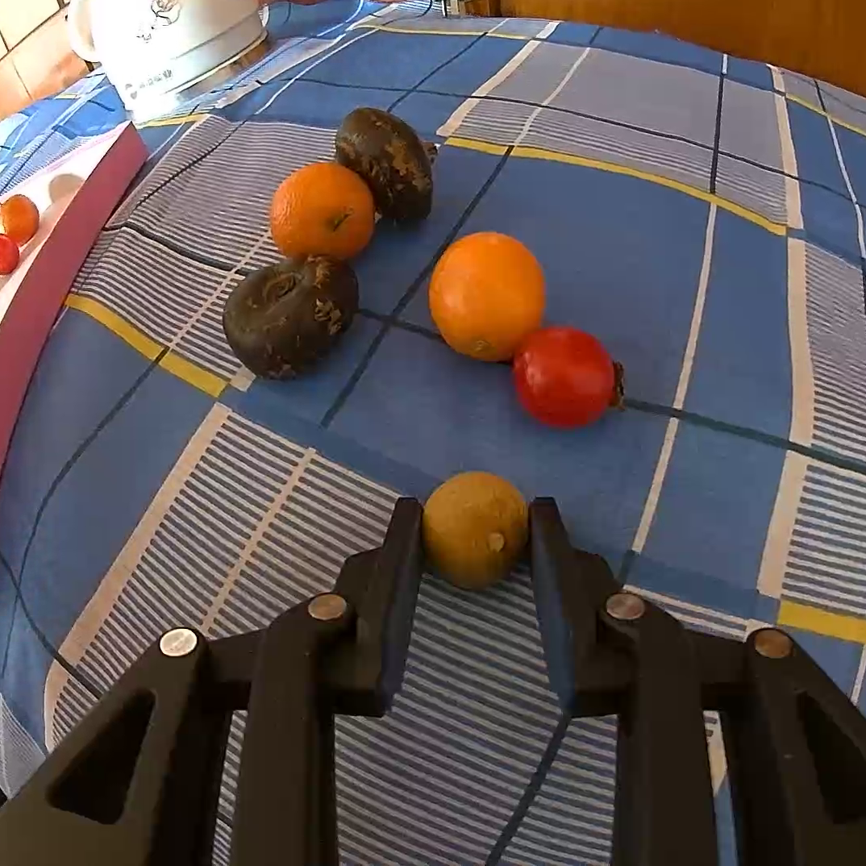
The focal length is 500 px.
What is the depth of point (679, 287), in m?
0.162
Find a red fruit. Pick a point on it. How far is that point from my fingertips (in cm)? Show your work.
Where the fingertips would meet: pixel (478, 516), depth ~ 12.9 cm
Red fruit: pixel (566, 376), depth ~ 12.5 cm
Ahead = object depth - fingertip depth = 12.5 - 12.9 = -0.4 cm
Right of the fingertips ~ 2.2 cm
Down from the fingertips ~ -3.7 cm
Total distance = sqrt(ahead**2 + right**2 + down**2) = sqrt((-0.4)**2 + 2.2**2 + (-3.7)**2) = 4.3 cm
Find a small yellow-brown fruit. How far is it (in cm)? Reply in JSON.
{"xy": [473, 530], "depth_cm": 10.6}
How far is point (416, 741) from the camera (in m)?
0.094
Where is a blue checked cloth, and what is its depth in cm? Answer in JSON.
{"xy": [767, 318], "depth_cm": 15.2}
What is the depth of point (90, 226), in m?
0.205
